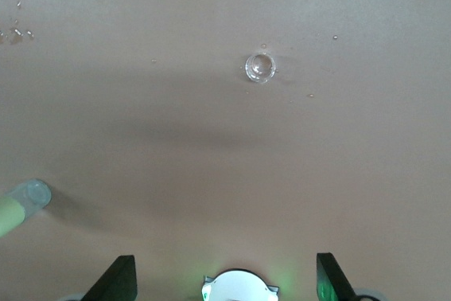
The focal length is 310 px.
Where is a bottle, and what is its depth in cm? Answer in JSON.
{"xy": [31, 196], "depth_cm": 68.0}
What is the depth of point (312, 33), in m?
0.552
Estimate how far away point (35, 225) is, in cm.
77.1
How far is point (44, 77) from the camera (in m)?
0.633
